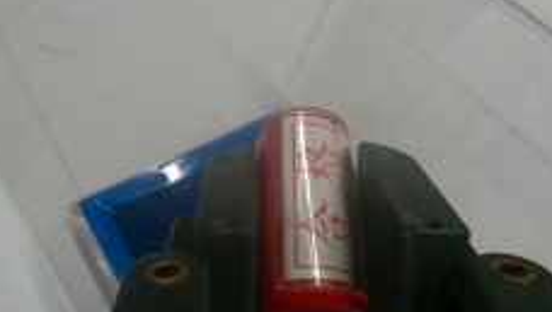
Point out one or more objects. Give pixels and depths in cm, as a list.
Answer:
- stamp (306,233): 8.6 cm
- blue case (148,201): 18.2 cm

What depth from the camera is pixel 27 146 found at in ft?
0.693

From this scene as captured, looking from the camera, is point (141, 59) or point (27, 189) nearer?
point (27, 189)

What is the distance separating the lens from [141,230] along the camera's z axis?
0.575ft

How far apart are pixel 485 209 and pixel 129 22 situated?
18.5 centimetres

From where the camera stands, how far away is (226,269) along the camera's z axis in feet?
0.241

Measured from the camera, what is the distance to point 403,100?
0.206 metres

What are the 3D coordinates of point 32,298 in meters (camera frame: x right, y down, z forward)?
(-0.081, 0.048, 0.172)

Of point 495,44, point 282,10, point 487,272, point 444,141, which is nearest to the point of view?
point 487,272

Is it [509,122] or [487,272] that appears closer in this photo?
[487,272]

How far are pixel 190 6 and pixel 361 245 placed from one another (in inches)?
8.41

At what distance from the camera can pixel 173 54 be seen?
24.9 centimetres

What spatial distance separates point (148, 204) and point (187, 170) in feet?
0.062

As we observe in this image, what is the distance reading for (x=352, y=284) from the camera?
0.083 meters

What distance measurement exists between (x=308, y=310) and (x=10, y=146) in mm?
174

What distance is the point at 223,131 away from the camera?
22.4cm

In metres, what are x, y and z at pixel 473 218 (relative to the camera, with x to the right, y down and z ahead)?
(0.077, 0.025, 0.207)

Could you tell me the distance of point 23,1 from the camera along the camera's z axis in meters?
0.265
